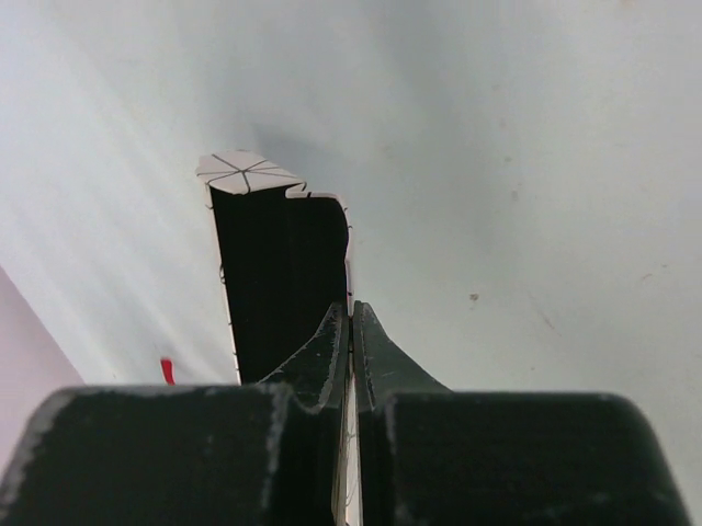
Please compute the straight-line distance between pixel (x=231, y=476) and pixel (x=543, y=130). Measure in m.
0.177 metres
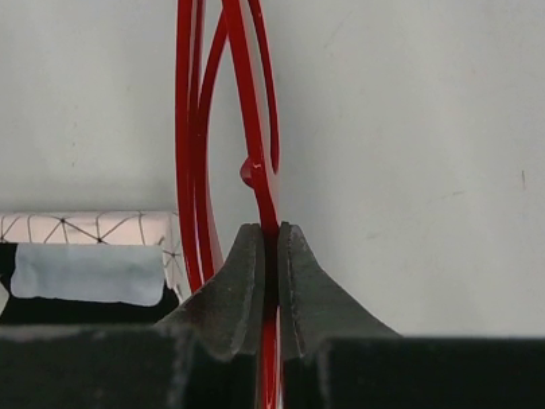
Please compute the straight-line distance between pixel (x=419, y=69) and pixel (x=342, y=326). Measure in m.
0.301 metres
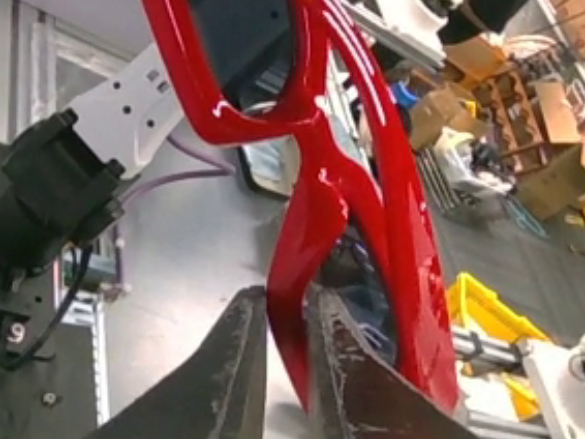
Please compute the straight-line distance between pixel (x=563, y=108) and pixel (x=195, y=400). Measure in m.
3.796 metres
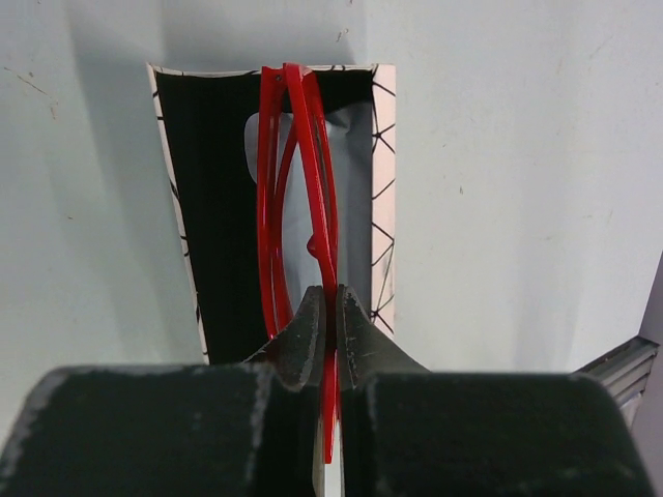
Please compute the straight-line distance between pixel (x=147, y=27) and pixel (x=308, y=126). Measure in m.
0.076 metres
